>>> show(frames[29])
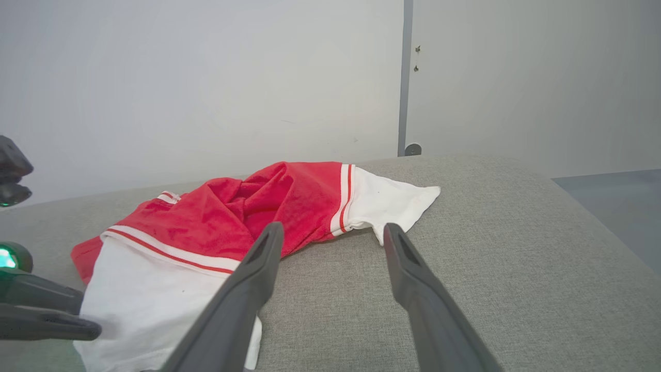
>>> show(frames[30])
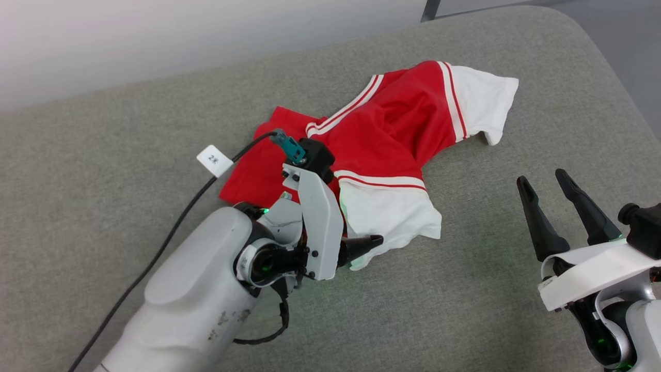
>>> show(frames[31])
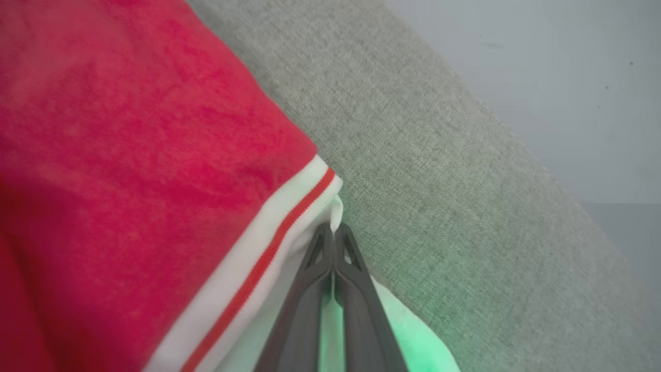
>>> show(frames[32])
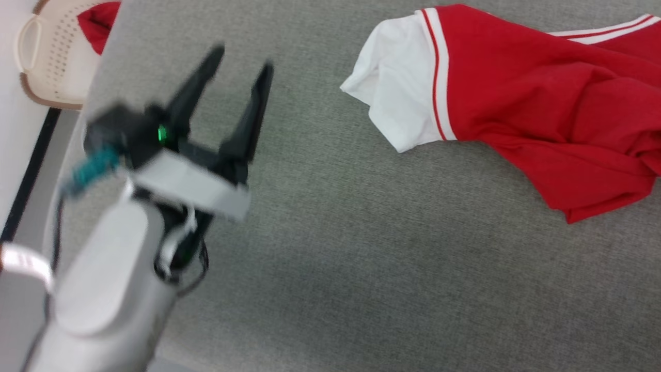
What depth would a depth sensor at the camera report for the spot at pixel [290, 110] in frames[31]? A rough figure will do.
113mm

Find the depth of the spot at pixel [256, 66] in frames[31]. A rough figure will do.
114mm

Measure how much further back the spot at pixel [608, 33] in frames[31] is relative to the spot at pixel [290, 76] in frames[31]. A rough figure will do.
63mm

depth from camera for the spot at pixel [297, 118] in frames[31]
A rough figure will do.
113mm

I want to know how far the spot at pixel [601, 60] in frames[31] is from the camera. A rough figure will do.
193mm

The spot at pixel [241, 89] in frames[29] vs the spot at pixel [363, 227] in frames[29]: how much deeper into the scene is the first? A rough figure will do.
263mm

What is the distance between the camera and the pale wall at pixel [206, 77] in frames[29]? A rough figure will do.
502mm

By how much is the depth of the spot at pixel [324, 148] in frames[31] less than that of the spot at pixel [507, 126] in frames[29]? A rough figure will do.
521mm

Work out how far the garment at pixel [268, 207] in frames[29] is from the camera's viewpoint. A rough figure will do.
255mm

